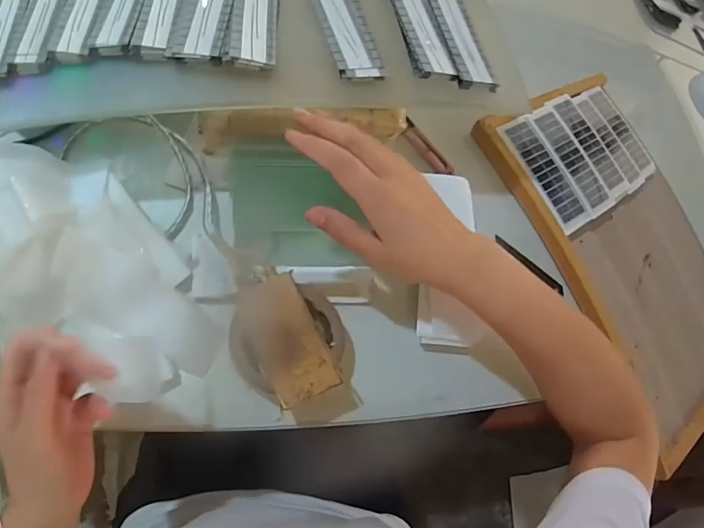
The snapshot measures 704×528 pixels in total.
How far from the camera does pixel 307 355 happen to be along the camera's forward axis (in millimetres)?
372

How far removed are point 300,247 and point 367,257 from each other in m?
0.101

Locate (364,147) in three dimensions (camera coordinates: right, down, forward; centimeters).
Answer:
(1.0, -8.5, 35.1)

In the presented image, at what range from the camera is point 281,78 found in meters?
0.386

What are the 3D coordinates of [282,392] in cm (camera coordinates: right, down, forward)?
(-5.1, 9.8, 36.0)

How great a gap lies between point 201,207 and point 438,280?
22.9cm

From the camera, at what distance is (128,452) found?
592mm

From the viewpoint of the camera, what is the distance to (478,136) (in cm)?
55.1

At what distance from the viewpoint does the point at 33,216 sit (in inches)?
13.26

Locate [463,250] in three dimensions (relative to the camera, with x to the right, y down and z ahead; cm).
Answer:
(8.2, -1.0, 35.1)

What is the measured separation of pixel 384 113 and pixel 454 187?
102 millimetres

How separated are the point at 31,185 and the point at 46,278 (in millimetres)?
82

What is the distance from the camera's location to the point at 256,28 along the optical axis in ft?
1.257

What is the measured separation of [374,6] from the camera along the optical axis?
42.7cm

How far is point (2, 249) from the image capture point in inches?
13.19

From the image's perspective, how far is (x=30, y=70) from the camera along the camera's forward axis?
339 mm
